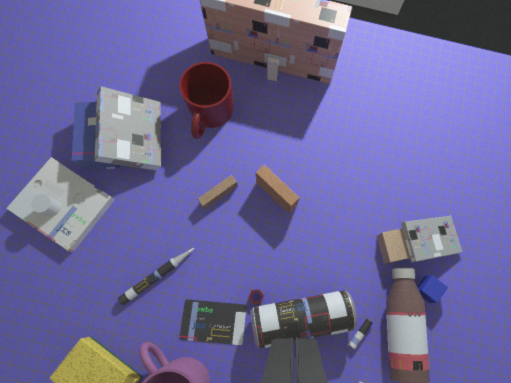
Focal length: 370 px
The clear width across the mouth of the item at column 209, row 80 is 67 mm.
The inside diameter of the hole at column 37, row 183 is 12 mm.
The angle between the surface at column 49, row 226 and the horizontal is 0°.
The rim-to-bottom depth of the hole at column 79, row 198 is 3 mm.
